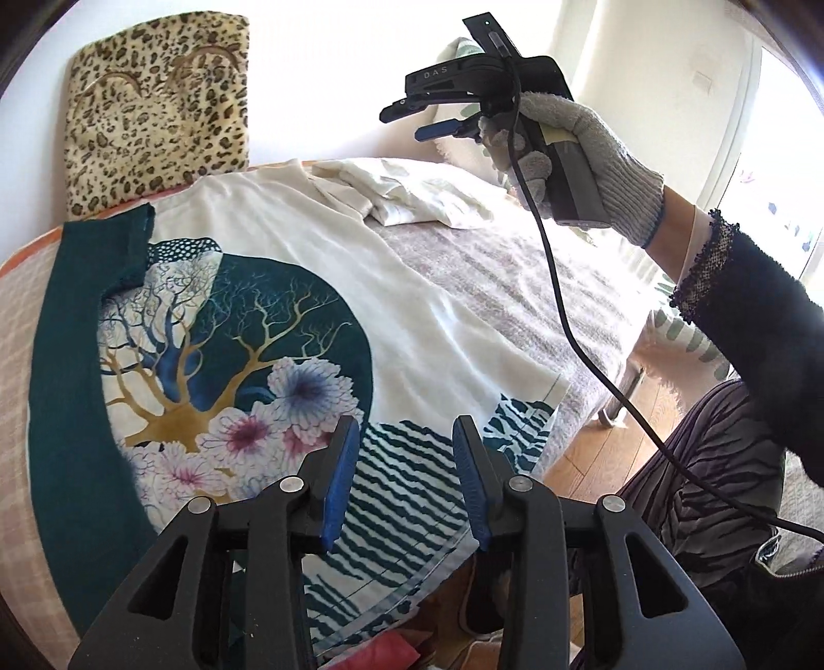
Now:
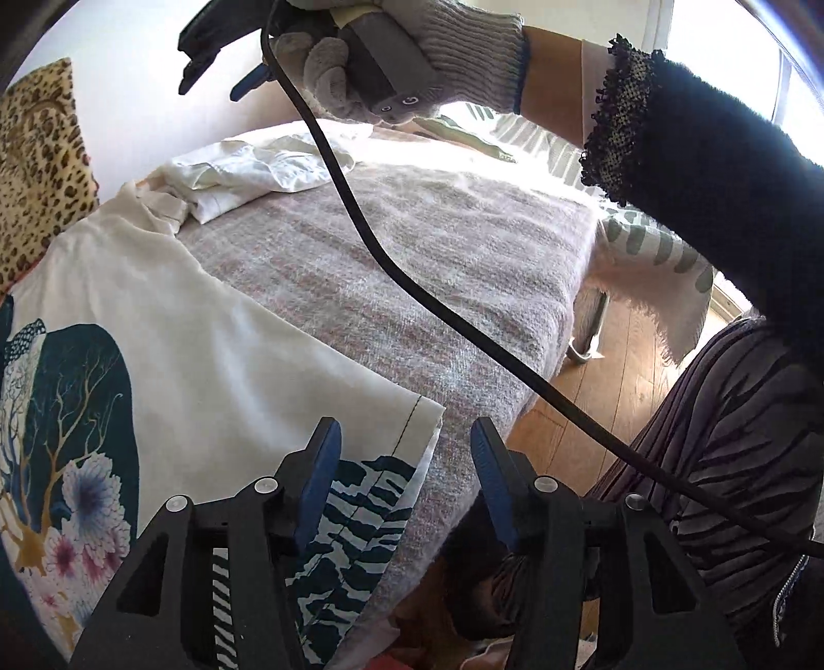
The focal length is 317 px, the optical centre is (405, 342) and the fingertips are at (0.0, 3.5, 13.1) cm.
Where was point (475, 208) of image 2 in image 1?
[572, 279]
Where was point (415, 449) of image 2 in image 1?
[555, 401]
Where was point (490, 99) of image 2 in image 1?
[631, 237]
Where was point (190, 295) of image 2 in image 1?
[397, 275]
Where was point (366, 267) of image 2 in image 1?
[514, 300]
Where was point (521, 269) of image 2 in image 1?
[601, 328]
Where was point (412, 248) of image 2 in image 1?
[538, 296]
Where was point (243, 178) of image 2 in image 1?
[424, 204]
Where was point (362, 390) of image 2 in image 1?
[530, 365]
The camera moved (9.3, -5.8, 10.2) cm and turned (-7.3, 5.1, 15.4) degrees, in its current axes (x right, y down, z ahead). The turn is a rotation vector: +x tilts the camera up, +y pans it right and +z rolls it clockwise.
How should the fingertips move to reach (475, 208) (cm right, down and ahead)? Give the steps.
In image 1: (572, 279)
Lens distortion: too large to triangulate
Depth by eye ≈ 30.0 cm
Right of the camera ≈ 7.1 cm
Down from the camera ≈ -13.7 cm
Offset = (right, down, depth) - fingertips = (7.1, -13.7, 30.0) - (0.0, 3.5, 13.1) = (7.1, -17.2, 16.9) cm
If I closed now, would that point be between the fingertips? no
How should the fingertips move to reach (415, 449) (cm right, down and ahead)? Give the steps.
In image 1: (555, 401)
Lens distortion: small
With the camera's turn undone = (555, 401) rotated by (7.3, -5.1, -15.4) degrees = (525, 323)
Disparity in y = 323 - 449 = -126 px
Pixels from centre = 323 - 342 = -19 px
Depth = (focal length × move down - pixels from centre × move ahead) / disparity = (317 × (-5.8) - (-19) × 10.2) / (-126) = (-1838.6 - (-193.8)) / (-126) = -1644.8 / (-126) = 13.1 cm
Right of the camera ≈ 0.4 cm
Down from the camera ≈ 4.6 cm
Offset = (right, down, depth) - fingertips = (0.4, 4.6, 13.1) - (0.0, 3.5, 13.1) = (0.4, 1.1, 0.0) cm
If I closed now, would that point be between the fingertips? maybe
